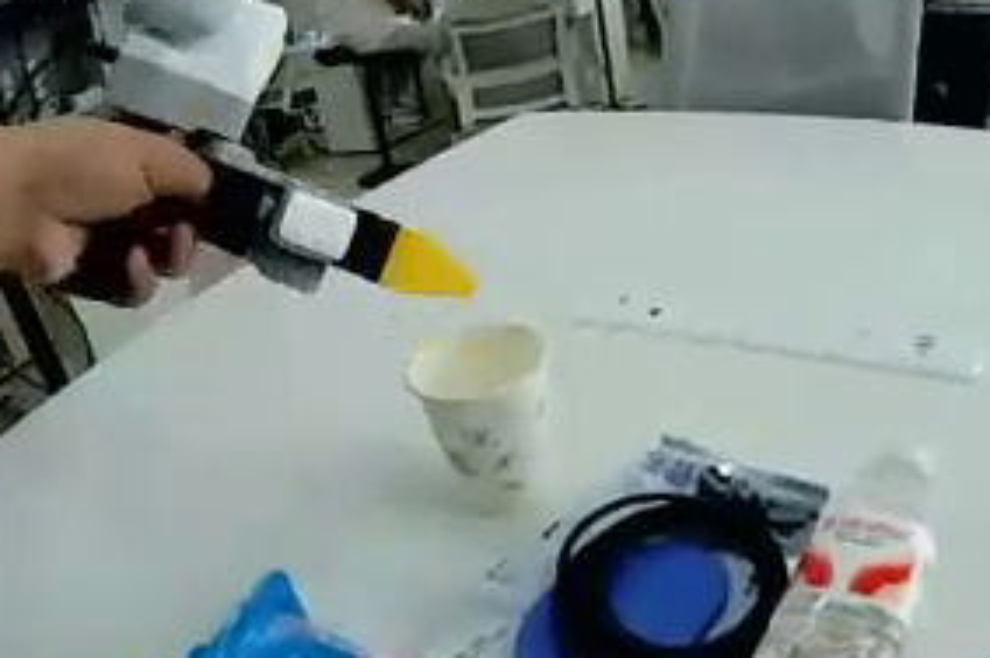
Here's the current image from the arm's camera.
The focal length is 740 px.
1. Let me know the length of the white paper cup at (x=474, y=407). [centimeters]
9.1 centimeters
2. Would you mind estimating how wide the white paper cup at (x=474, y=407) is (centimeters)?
5.8 centimeters
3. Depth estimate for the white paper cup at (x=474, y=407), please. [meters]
0.354 meters
